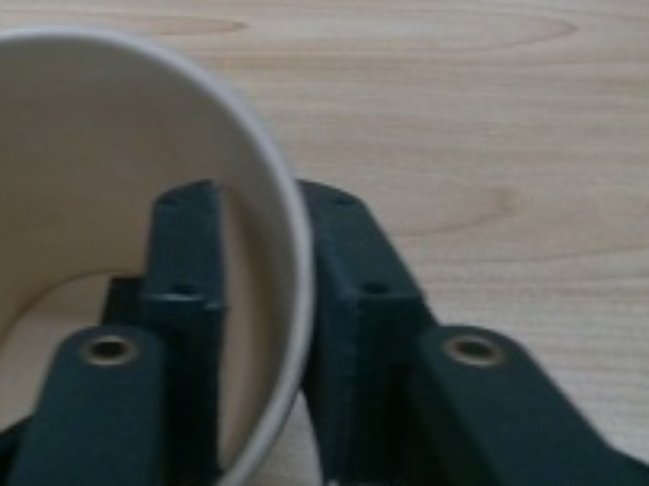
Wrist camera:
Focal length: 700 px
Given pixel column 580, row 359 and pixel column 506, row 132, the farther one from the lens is pixel column 506, row 132.
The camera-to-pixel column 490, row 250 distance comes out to 186mm.
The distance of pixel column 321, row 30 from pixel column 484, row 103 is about 54mm.
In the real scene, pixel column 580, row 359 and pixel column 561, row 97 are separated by 77mm, point to point.
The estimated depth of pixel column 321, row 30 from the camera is 218mm.
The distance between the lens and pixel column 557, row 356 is 174mm.
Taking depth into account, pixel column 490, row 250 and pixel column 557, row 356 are 29mm apart.
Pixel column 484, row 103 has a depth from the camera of 208mm.
